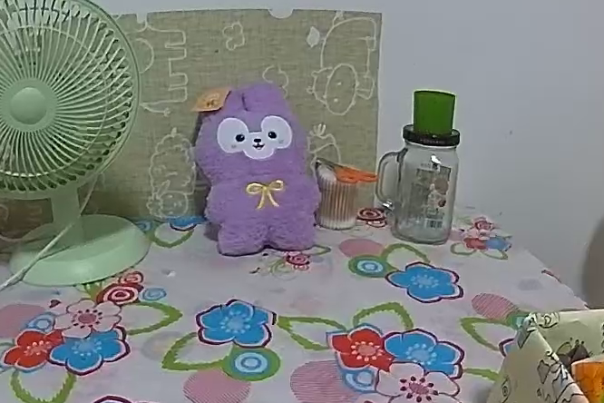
The green lid and the green desk fan differ in depth, and the closer of them is the green desk fan.
The width of the purple plush toy is 4.8 in.
A straight line from the green desk fan at pixel (31,85) to the purple plush toy at pixel (262,201) would be 11.7 in long.
